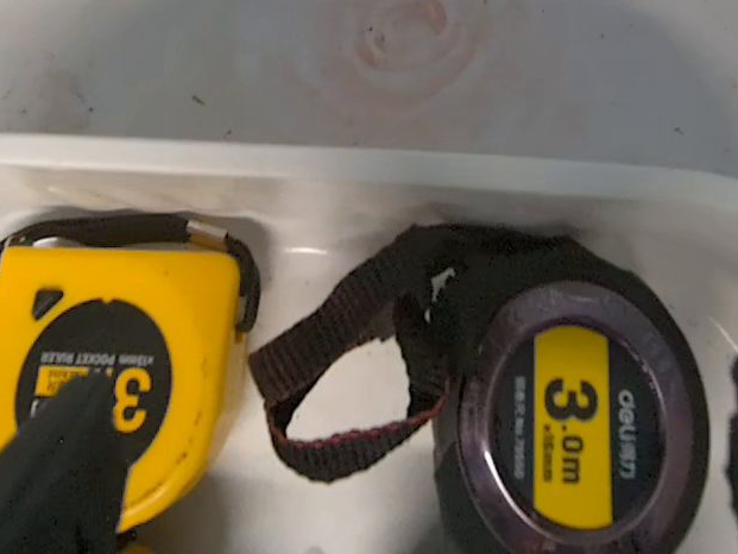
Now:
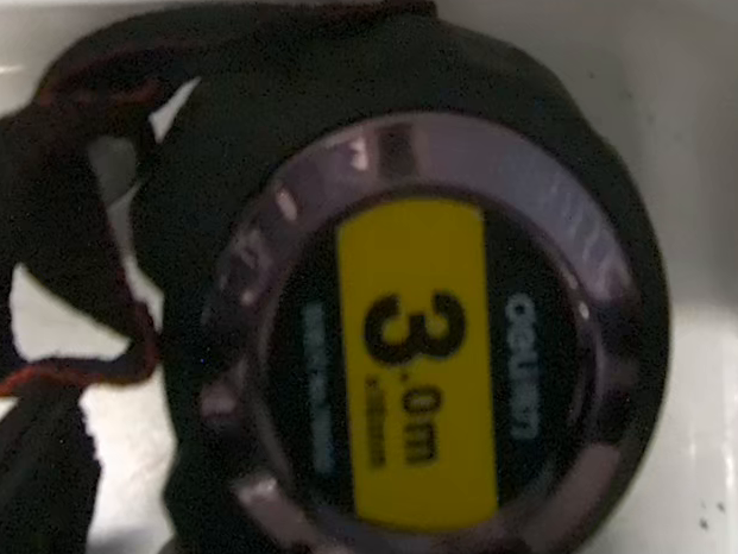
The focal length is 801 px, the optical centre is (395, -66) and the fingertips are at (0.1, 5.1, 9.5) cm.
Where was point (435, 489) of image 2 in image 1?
[577, 500]
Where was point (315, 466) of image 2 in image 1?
[514, 474]
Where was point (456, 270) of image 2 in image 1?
[593, 370]
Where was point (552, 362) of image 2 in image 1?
[642, 433]
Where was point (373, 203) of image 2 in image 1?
[554, 324]
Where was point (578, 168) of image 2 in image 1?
[658, 324]
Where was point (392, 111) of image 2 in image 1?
[565, 279]
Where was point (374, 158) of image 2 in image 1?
[556, 300]
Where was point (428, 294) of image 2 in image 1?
[578, 381]
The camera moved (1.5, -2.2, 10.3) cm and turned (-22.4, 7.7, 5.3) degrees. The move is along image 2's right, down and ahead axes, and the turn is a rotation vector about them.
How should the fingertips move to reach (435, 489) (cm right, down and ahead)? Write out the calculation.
In image 1: (577, 500)
Lens distortion: small
Without the rotation = (577, 500) rotated by (22.4, -7.7, -5.3) degrees = (475, 100)
Shift in y = 100 - 489 = -389 px
Pixels from centre = 100 - (-66) = 166 px
Depth = (focal length * move down - pixels from centre * move ahead) / shift = (801 * (-2.2) - 166 * 10.3) / (-389) = (-1762.2 - 1709.8) / (-389) = -3472 / (-389) = 8.9 cm
Right of the camera: about 0.4 cm
Down from the camera: about 5.8 cm
From the fingertips = (right, down, depth) - fingertips = (0.4, 5.8, 8.9) - (0.1, 5.1, 9.5) = (0.3, 0.7, -0.6) cm
Is that point where the fingertips would close? yes
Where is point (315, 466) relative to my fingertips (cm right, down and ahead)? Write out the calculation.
In image 1: (514, 474)
Lens distortion: small
Without the rotation = (514, 474) rotated by (22.4, -7.7, -5.3) degrees = (423, 89)
Shift in y = 89 - 466 = -377 px
Pixels from centre = 89 - (-66) = 155 px
Depth = (focal length * move down - pixels from centre * move ahead) / shift = (801 * (-2.2) - 155 * 10.3) / (-377) = (-1762.2 - 1596.5) / (-377) = -3358.7 / (-377) = 8.9 cm
Right of the camera: about -0.9 cm
Down from the camera: about 5.5 cm
From the fingertips = (right, down, depth) - fingertips = (-0.9, 5.5, 8.9) - (0.1, 5.1, 9.5) = (-1.0, 0.4, -0.6) cm
Is that point where the fingertips would close? yes
